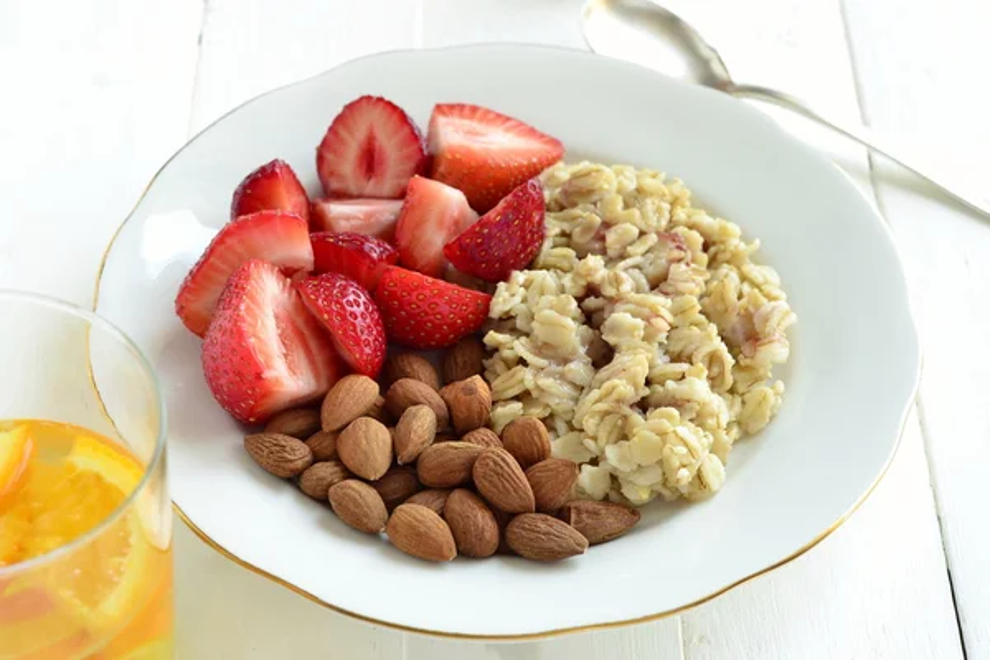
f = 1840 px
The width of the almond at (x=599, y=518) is one centimetre.
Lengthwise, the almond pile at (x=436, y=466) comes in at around eleven centimetres.
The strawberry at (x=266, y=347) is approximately four centimetres in width.
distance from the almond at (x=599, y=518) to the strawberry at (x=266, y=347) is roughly eleven centimetres
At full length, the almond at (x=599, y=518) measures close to two centimetres.
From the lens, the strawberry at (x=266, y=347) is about fifty-three centimetres away.
